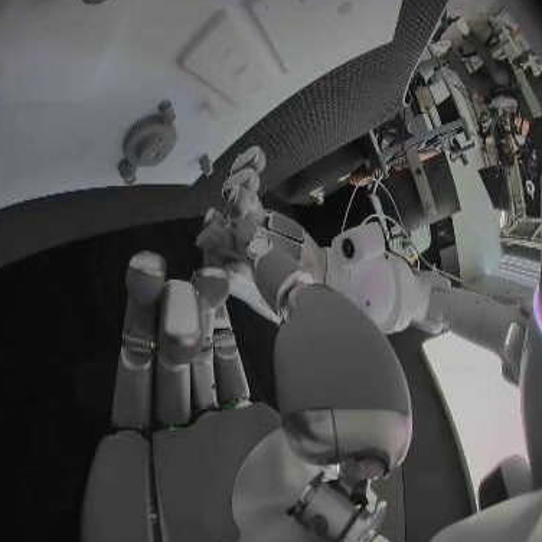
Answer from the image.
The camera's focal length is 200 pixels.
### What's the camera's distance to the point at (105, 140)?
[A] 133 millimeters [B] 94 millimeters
A

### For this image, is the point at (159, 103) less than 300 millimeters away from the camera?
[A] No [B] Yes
B

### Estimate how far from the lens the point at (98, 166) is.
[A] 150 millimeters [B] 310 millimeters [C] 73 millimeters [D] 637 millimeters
A

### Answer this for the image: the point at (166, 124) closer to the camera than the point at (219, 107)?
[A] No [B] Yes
B

